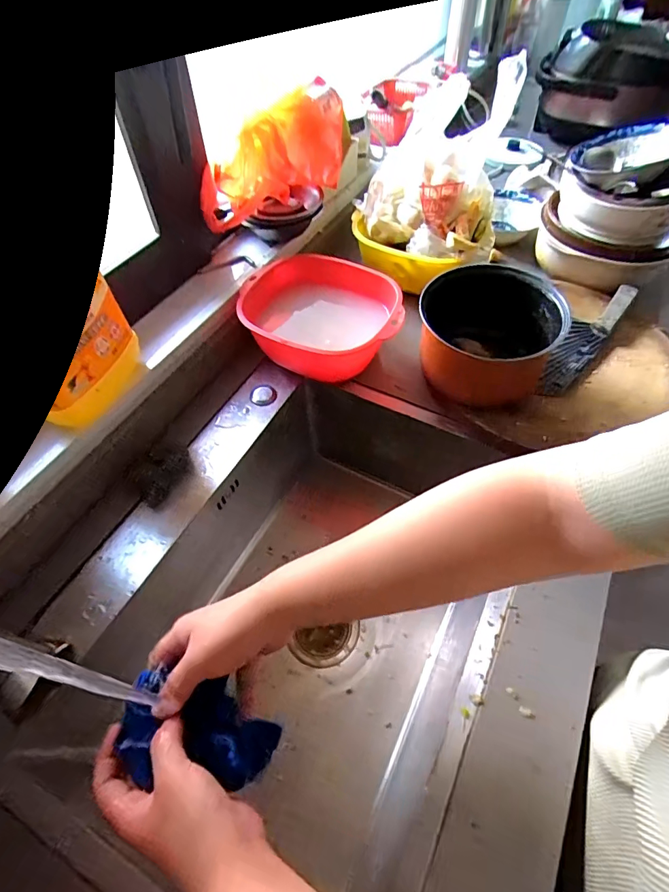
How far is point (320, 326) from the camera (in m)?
0.629
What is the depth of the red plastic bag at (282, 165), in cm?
67.8
